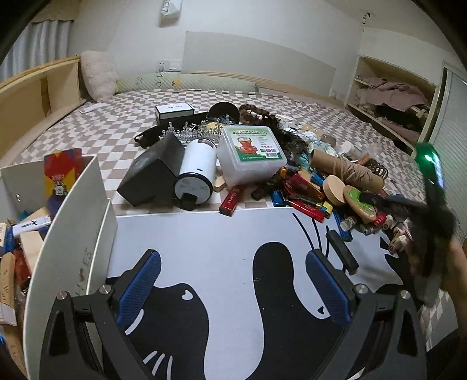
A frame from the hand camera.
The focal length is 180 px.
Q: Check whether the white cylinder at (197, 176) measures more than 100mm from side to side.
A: No.
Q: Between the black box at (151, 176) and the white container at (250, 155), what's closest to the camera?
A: The black box.
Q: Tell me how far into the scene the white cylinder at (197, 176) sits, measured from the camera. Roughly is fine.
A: 252mm.
